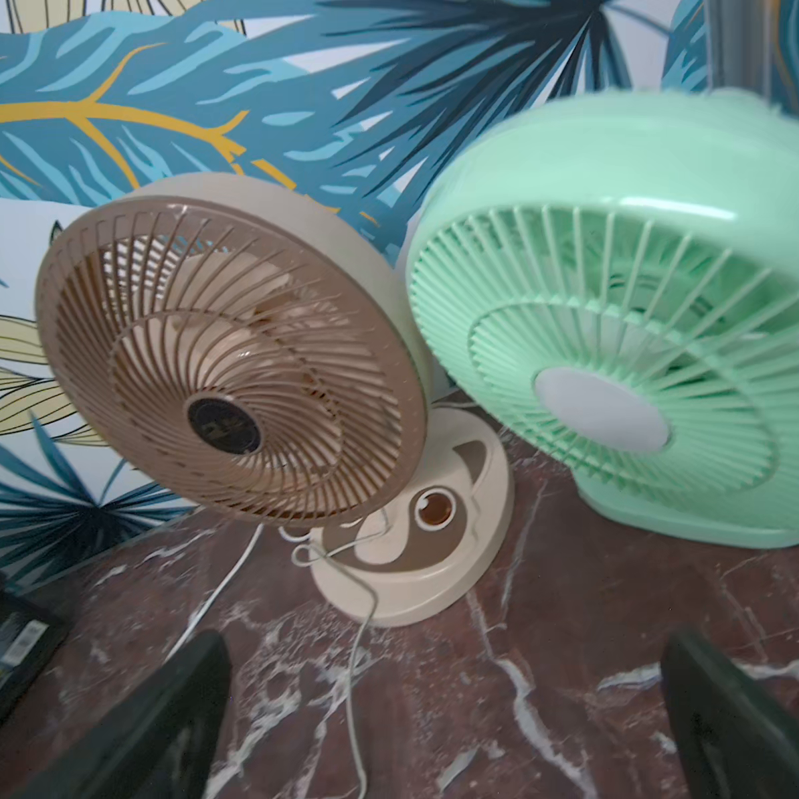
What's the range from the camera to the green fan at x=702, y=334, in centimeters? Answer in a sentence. Looking through the camera, the green fan at x=702, y=334 is about 13.6 centimeters away.
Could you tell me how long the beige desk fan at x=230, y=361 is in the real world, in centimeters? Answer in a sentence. The actual length of the beige desk fan at x=230, y=361 is close to 34.3 centimeters.
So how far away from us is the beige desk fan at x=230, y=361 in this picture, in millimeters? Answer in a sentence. The depth of the beige desk fan at x=230, y=361 is 250 millimeters.
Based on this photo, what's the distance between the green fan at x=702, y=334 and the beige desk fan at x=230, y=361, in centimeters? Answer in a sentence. The estimated distance from the beige desk fan at x=230, y=361 to the green fan at x=702, y=334 is 22.7 centimeters.
